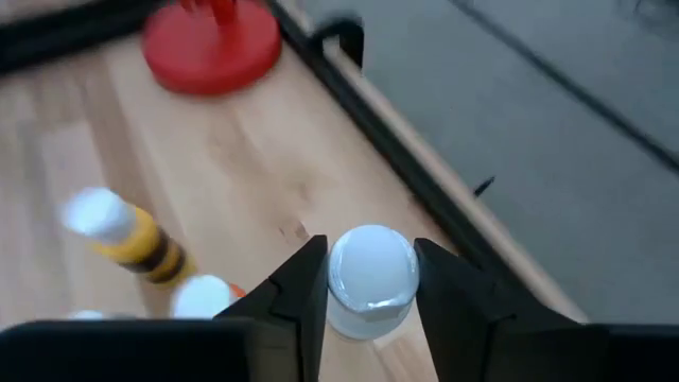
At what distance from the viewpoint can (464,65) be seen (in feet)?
5.552

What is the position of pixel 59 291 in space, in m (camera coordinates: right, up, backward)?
(-0.213, -0.075, -0.260)

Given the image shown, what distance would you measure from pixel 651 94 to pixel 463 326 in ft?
6.979

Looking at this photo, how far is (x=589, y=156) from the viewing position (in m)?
1.410

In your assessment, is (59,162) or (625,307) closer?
(59,162)

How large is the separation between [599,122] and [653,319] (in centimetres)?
83.7

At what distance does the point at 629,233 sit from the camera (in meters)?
1.232

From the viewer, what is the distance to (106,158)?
0.323 m

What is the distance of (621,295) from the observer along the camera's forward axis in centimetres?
112.3

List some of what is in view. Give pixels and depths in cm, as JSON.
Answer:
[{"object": "small white-capped bottle", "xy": [370, 278], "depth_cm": 9.5}]

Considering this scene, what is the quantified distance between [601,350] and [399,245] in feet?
0.202

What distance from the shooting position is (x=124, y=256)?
0.202 m

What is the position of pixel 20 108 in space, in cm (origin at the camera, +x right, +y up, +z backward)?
(-33.0, 8.7, -35.3)

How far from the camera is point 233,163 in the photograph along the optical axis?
320 millimetres

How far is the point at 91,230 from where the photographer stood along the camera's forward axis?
17.9 centimetres

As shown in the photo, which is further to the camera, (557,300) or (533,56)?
(533,56)

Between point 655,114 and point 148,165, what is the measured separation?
2.011 meters
